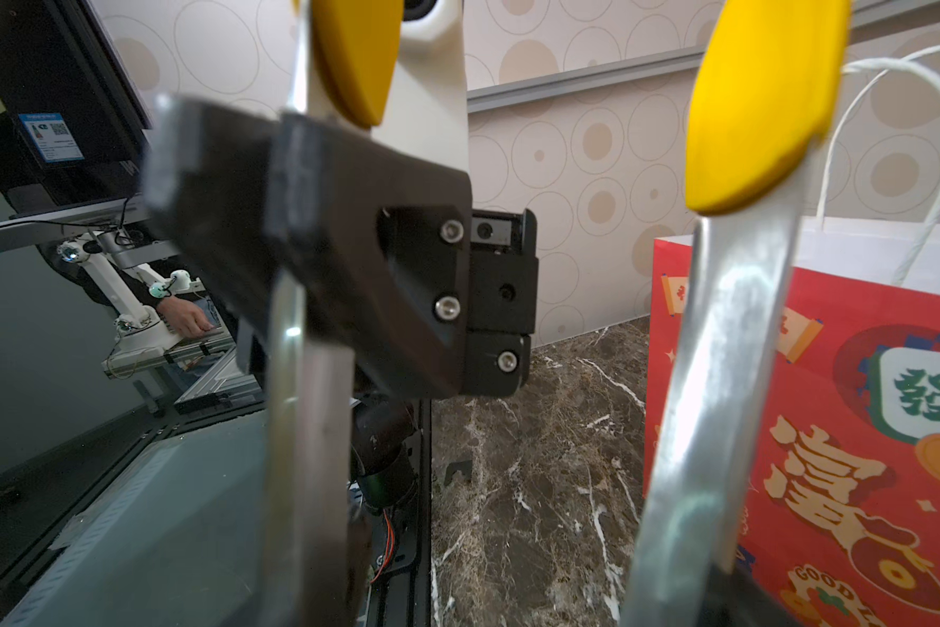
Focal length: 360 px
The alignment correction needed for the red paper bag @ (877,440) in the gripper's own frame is 19.9 cm to the right and 5.3 cm down.
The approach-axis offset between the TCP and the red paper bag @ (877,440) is 8.1 cm.
